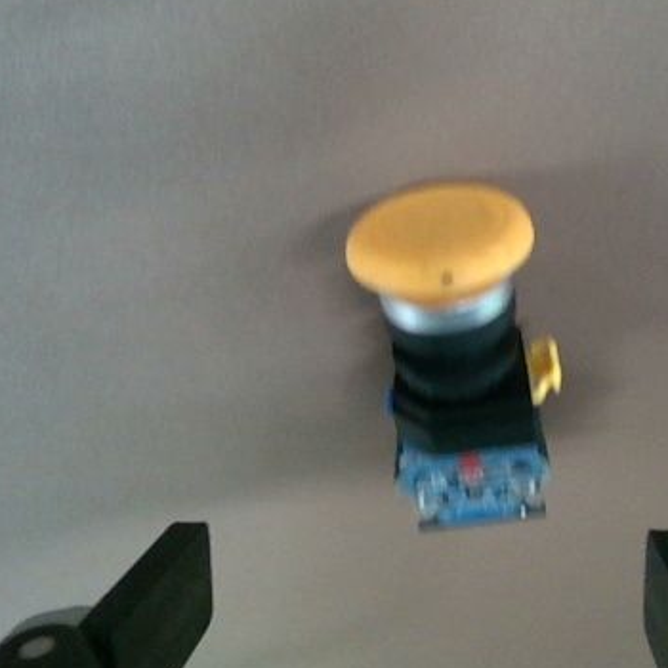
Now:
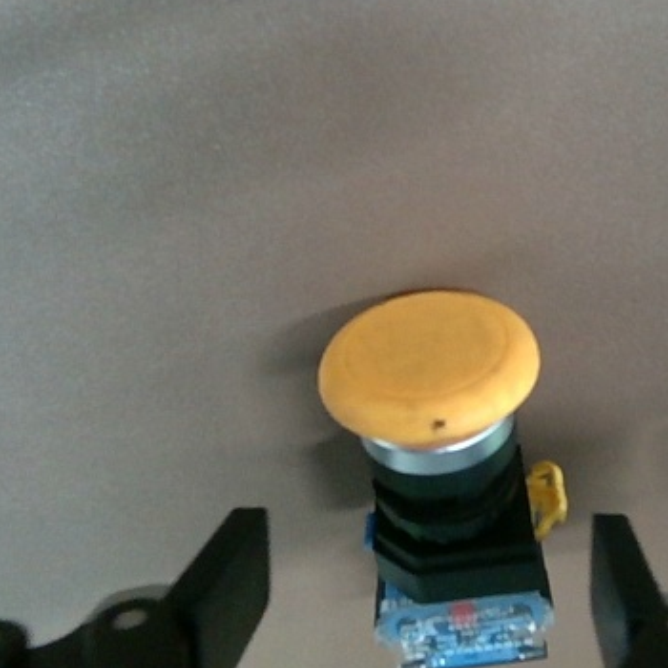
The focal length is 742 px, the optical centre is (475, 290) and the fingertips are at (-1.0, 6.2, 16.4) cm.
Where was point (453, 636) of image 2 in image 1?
[462, 491]
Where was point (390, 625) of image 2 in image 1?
[408, 480]
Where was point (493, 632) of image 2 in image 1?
[497, 488]
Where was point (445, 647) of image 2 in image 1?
[456, 503]
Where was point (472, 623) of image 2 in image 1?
[479, 477]
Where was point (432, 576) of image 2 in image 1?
[443, 430]
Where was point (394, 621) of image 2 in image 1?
[411, 476]
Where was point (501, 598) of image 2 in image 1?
[503, 451]
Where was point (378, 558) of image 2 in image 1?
[397, 420]
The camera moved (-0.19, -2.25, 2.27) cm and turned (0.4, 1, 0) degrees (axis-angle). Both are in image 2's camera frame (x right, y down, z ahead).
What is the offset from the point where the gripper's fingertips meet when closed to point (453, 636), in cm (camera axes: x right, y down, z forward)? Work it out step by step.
In image 1: (462, 491)
Lens distortion: small
With the camera's turn undone = (462, 491) rotated by (-0.4, -1, 0) degrees = (449, 497)
Shift in y = 497 − 636 = -139 px
Pixels from centre = 497 − 290 = 207 px
Depth = (focal length × move down − pixels from centre × move ahead) ÷ shift = (742 × (-2.25) − 207 × 2.27) ÷ (-139) = (-1669.5 − 469.89) ÷ (-139) = -2139.39 ÷ (-139) = 15.4 cm
Right of the camera = (x − centre x) × depth ÷ focal length = (453 − 475) × 15.4 ÷ 742 = -0.5 cm
Down from the camera = (y − centre y) × depth ÷ focal length = (636 − 290) × 15.4 ÷ 742 = 7.2 cm
Offset = (right, down, depth) − fingertips = (-0.5, 7.2, 15.4) − (-1.0, 6.2, 16.4) = (0.5, 1.0, -1.0) cm
Between the fingers? yes
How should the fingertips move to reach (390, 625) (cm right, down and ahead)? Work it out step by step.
In image 1: (408, 480)
Lens distortion: small
With the camera's turn undone = (408, 480) rotated by (-0.4, -1, 0) degrees = (395, 486)
Shift in y = 486 − 625 = -139 px
Pixels from centre = 486 − 290 = 196 px
Depth = (focal length × move down − pixels from centre × move ahead) ÷ shift = (742 × (-2.25) − 196 × 2.27) ÷ (-139) = (-1669.5 − 444.92) ÷ (-139) = -2114.42 ÷ (-139) = 15.2 cm
Right of the camera = (x − centre x) × depth ÷ focal length = (390 − 475) × 15.2 ÷ 742 = -1.7 cm
Down from the camera = (y − centre y) × depth ÷ focal length = (625 − 290) × 15.2 ÷ 742 = 6.9 cm
Offset = (right, down, depth) − fingertips = (-1.7, 6.9, 15.2) − (-1.0, 6.2, 16.4) = (-0.7, 0.7, -1.2) cm
Between the fingers? yes
